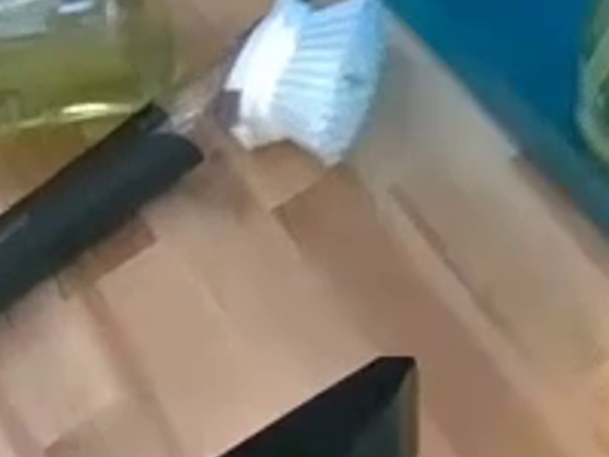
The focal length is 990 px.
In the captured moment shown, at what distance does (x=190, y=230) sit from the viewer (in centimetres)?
43.9

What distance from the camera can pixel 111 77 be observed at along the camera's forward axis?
0.435 m

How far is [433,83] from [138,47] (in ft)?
0.403

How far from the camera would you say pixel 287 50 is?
0.422 metres

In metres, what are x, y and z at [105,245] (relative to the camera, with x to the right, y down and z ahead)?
(-0.079, 0.007, 0.446)

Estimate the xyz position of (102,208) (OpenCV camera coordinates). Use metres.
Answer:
(-0.077, -0.008, 0.429)

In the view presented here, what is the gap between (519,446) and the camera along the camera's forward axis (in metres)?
0.363

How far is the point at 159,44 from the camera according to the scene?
45.5 centimetres

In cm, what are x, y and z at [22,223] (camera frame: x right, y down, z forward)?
(-10.5, -0.2, 42.6)

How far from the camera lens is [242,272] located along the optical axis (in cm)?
42.5

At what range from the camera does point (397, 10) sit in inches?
17.51

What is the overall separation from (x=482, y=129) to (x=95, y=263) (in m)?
0.170

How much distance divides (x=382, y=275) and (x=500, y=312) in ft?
0.169

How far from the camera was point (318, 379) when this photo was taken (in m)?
0.396

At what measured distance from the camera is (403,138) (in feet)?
1.419
